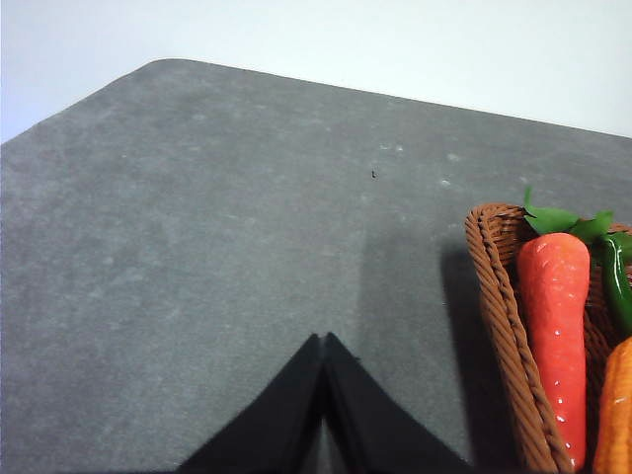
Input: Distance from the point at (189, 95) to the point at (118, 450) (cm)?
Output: Close to 49.0 cm.
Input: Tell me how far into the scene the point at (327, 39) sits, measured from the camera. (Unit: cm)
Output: 68.3 cm from the camera.
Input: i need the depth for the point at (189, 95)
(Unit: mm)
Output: Roughly 597 mm from the viewpoint.
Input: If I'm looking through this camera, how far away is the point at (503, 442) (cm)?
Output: About 24.1 cm.
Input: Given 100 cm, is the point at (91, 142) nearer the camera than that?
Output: Yes.
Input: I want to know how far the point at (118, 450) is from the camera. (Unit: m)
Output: The depth is 0.209 m.
